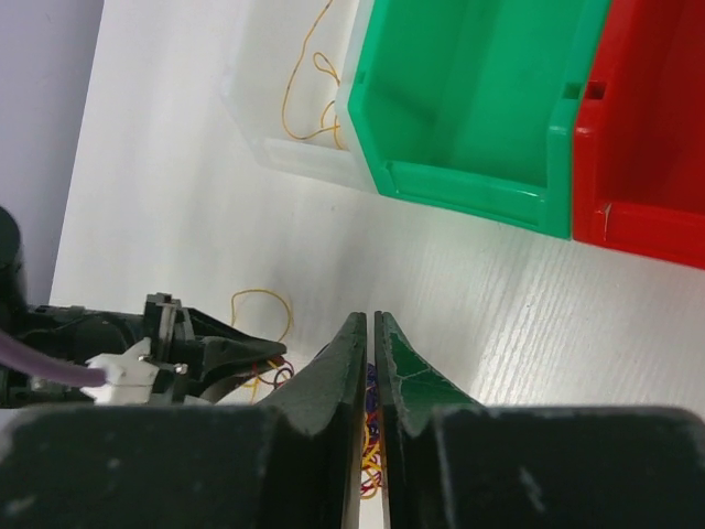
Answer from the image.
In this image, which is closer: the spot at pixel x=172, y=170 or the spot at pixel x=41, y=164?
Answer:
the spot at pixel x=172, y=170
How far are the spot at pixel x=172, y=170 and the spot at pixel x=619, y=105 from each other? [inches]
Answer:
about 17.3 inches
distance from the spot at pixel x=153, y=327 to the spot at pixel x=177, y=257? [inches]
Answer:
about 10.1 inches
